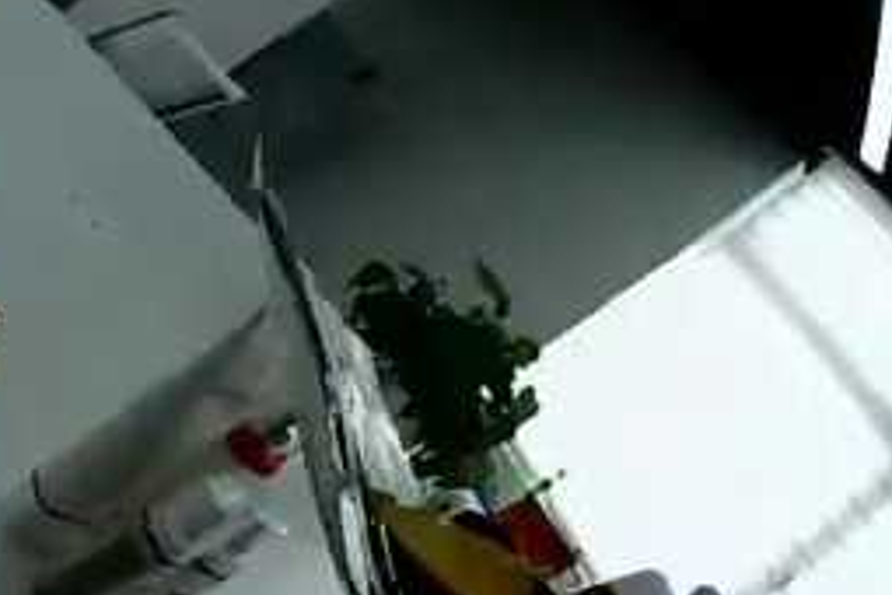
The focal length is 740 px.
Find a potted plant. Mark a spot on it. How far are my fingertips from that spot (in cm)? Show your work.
Where the fingertips would meet: pixel (346, 585), depth ≈ 12.4 cm
Potted plant: pixel (456, 362), depth ≈ 109.6 cm
Ahead = object depth - fingertip depth = 109.6 - 12.4 = 97.2 cm
Right of the fingertips ≈ 14.5 cm
Down from the fingertips ≈ 4.3 cm
Distance = √(ahead² + right² + down²) = √(97.2² + 14.5² + 4.3²) = 98.4 cm
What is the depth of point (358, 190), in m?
3.347
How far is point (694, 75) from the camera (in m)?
3.026
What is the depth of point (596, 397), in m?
2.594
